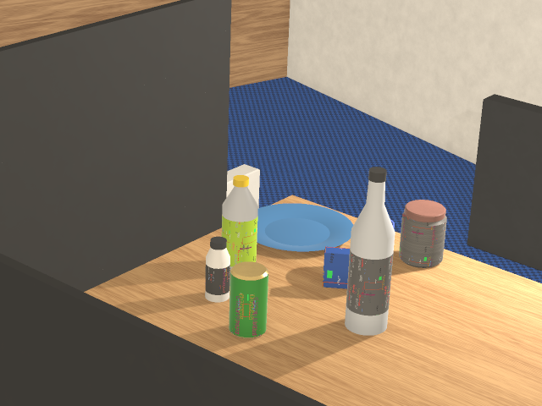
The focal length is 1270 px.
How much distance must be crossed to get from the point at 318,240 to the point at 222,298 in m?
0.325

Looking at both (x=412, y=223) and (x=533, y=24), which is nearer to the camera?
(x=412, y=223)

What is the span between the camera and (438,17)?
5.474 metres

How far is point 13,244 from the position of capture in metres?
2.449

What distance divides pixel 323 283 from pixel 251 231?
6.60 inches

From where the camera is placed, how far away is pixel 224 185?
9.599ft

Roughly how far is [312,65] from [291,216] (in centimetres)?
367.9

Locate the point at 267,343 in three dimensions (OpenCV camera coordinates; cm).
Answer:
(-0.7, 24.5, 219.8)

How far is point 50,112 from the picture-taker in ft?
7.959

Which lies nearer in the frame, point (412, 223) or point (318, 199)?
point (412, 223)

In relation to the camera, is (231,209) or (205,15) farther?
(205,15)

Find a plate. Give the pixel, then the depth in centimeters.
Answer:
(301,227), 263.2 centimeters

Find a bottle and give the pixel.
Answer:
(218, 271)

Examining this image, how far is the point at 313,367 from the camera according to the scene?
2.132 m

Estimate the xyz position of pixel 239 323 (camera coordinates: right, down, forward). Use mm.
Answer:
(-55, 209, 2197)

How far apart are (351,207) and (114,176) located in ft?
8.110

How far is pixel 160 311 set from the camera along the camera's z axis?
2.288 metres

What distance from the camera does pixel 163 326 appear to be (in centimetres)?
224.1

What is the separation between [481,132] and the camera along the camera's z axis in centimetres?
454.0
